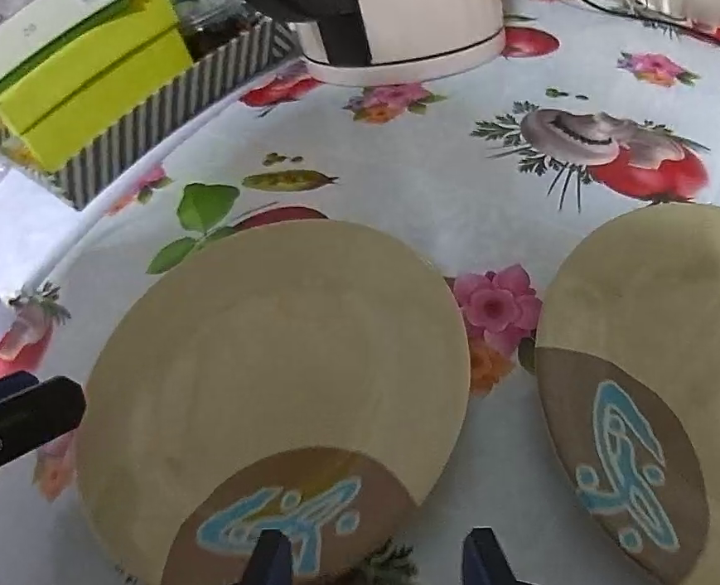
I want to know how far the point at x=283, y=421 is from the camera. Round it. roughly 0.16 meters
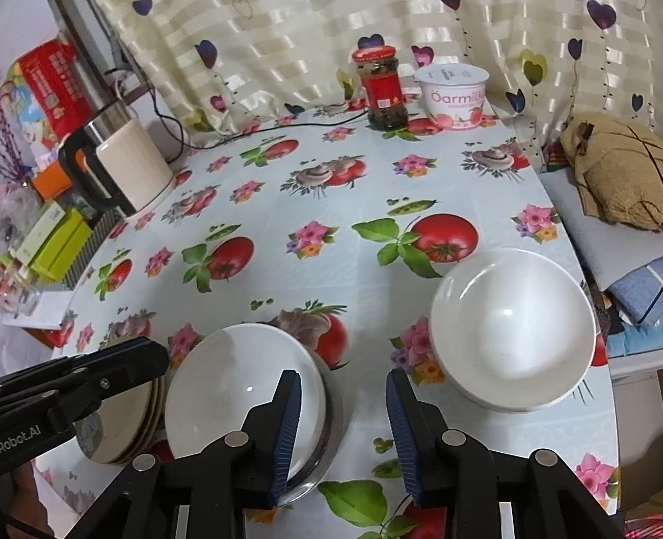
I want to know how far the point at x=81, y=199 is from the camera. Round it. roughly 0.60 meters
